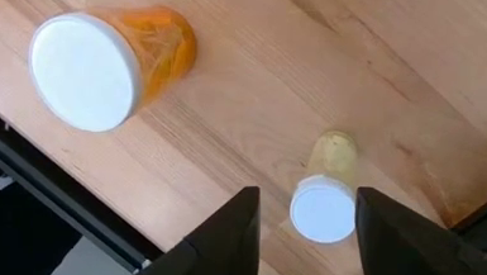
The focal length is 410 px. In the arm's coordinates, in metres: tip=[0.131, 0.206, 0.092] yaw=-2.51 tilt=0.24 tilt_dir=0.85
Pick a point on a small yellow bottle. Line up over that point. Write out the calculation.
Small yellow bottle: at (323, 208)
Going straight down, the gripper lands at: (345, 90)
Offset right in the image ≈ -0.001 m
Offset up in the image ≈ -0.027 m
Image right, in the arm's axes = (cos(yaw), sin(yaw)) = (cos(-2.51), sin(-2.51)) = (-0.807, -0.590)
Image up, in the arm's axes = (-sin(yaw), cos(yaw)) = (0.590, -0.807)
Move = offset right · image right + offset up · image up = -0.001 · (-0.807, -0.590) + (-0.027) · (0.590, -0.807) = (-0.015, 0.022) m
New position = tip + move = (0.131, 0.206) + (-0.015, 0.022) = (0.116, 0.228) m
Distance to move = √((-0.015)² + 0.022²) = 0.027 m
Lined up to begin with (within 0.02 m)? 0.027 ≥ 0.02, so no
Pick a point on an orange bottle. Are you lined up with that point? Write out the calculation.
Orange bottle: at (105, 63)
Going straight down, the gripper lands at: (345, 90)
Offset right in the image ≈ -0.080 m
Offset up in the image ≈ 0.025 m
Image right, in the arm's axes = (cos(yaw), sin(yaw)) = (cos(-2.51), sin(-2.51)) = (-0.807, -0.590)
Image up, in the arm's axes = (-sin(yaw), cos(yaw)) = (0.590, -0.807)
Move = offset right · image right + offset up · image up = -0.080 · (-0.807, -0.590) + 0.025 · (0.590, -0.807) = (0.079, 0.027) m
New position = tip + move = (0.131, 0.206) + (0.079, 0.027) = (0.210, 0.233) m
Distance to move = √(0.079² + 0.027²) = 0.083 m
Lined up (within 0.02 m)? 0.083 ≥ 0.02, so no
